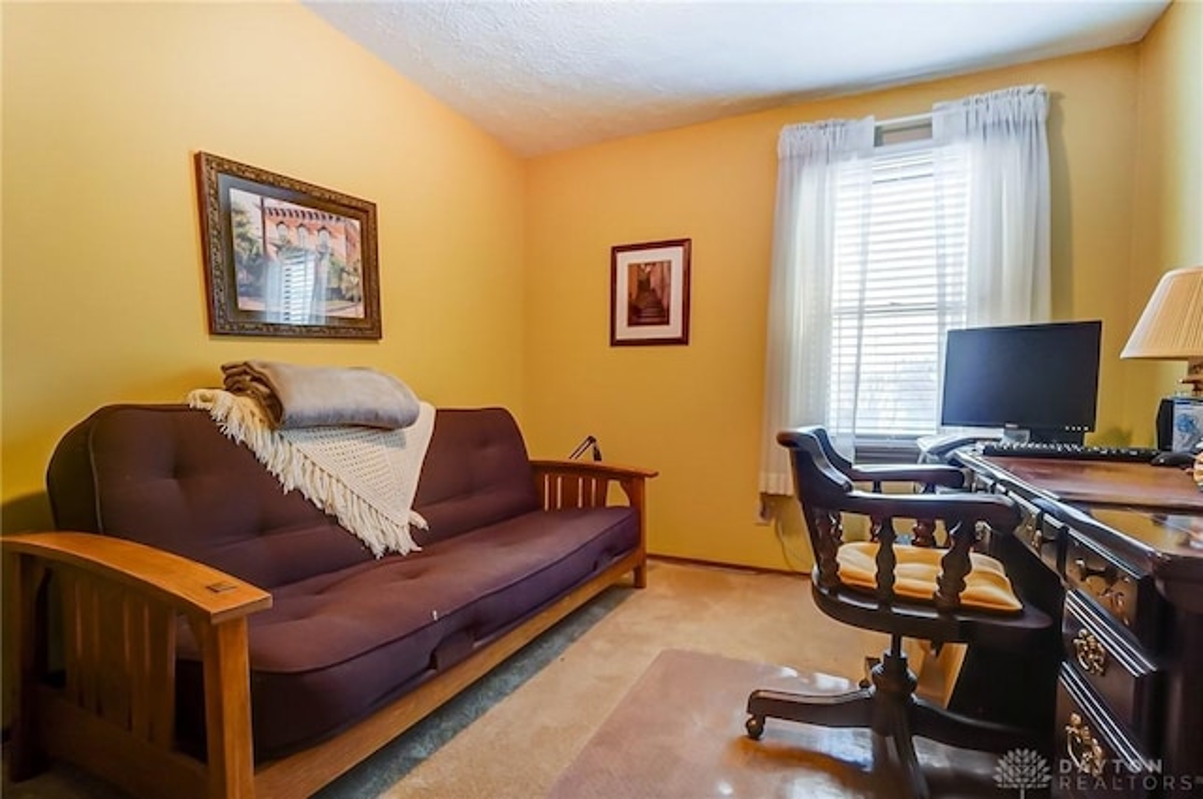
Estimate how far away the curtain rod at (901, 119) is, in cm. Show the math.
Endpoints: (876, 125), (932, 116)
True size: about 25.7 cm
Apparent size = sqrt((932 - 876)^2 + (125 - 116)^2) = 57 px
Focal length: about 580 px
Distance from the camera = focal length * true size / apparent size = 580 * 25.7 / 57 = 261.5 cm
